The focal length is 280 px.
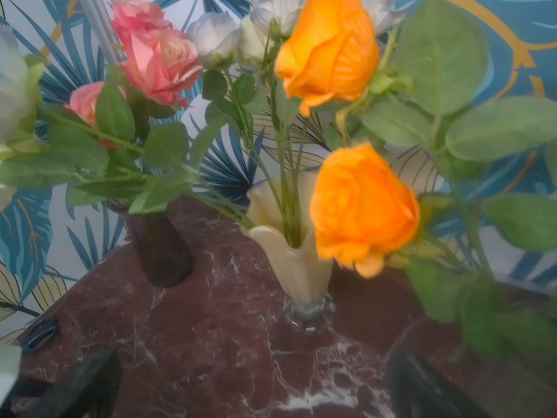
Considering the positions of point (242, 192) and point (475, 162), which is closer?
point (475, 162)

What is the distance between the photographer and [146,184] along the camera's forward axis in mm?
266

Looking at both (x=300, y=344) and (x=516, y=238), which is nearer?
(x=516, y=238)

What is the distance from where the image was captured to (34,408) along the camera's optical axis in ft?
0.208

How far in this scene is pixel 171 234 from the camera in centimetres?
55.4

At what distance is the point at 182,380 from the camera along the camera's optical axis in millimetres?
452

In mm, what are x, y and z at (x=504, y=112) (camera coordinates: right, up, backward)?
(118, 48, -162)

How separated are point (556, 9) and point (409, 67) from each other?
0.308 meters

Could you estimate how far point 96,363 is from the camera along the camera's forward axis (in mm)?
81

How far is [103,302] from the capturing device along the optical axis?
577mm

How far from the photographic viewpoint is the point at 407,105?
203mm

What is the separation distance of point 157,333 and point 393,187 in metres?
0.511

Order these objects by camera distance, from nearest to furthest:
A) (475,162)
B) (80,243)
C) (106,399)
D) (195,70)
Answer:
(106,399) → (475,162) → (195,70) → (80,243)

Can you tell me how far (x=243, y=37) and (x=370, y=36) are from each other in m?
0.236

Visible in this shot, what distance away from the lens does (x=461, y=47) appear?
15.6cm

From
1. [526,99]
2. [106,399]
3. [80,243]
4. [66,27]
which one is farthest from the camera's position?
[80,243]

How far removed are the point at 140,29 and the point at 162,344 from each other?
0.462 m

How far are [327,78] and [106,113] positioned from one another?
0.560ft

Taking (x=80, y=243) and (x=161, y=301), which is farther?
(x=80, y=243)

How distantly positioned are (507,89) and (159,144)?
0.439m

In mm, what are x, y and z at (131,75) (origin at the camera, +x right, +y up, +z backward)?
(-138, 116, -249)

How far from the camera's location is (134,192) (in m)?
0.266

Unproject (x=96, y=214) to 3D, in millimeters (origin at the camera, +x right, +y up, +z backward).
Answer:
(-480, -13, -701)
